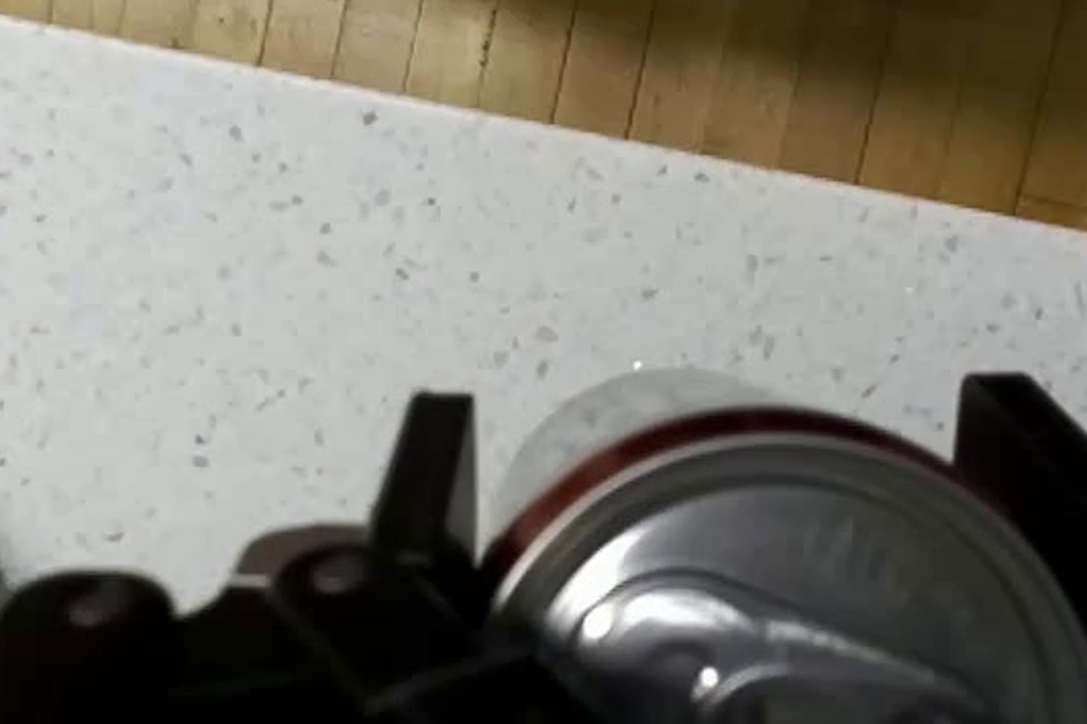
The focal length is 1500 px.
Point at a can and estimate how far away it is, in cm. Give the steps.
Position in the image: (804, 618)
Edge pixels: (490, 574), (1058, 587)
Apparent span = √((1058 - 490)² + (587 - 574)²) = 568 px
Real span ≈ 5.1 cm
Depth = focal length · real span / apparent span = 1500 · 5.1 / 568 = 13.5 cm
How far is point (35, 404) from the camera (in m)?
0.30
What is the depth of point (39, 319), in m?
0.30
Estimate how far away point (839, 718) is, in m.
0.13
